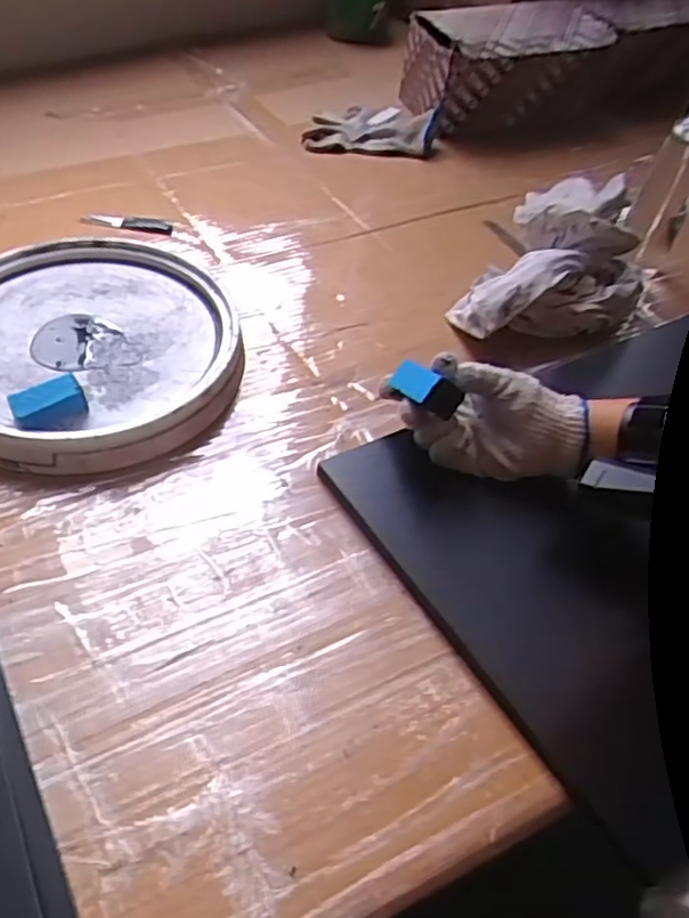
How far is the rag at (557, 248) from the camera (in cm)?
69.9
